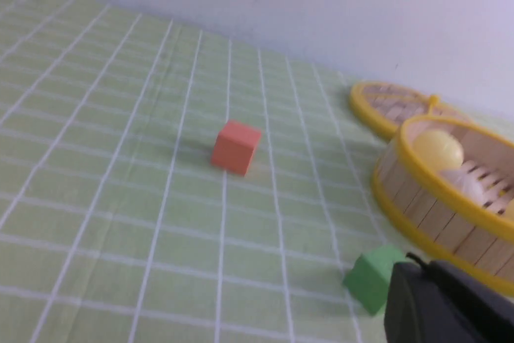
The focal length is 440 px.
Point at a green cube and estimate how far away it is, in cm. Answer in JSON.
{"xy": [366, 279], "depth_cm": 30.9}
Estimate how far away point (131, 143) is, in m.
0.400
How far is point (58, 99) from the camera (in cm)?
42.4
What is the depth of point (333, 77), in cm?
71.6
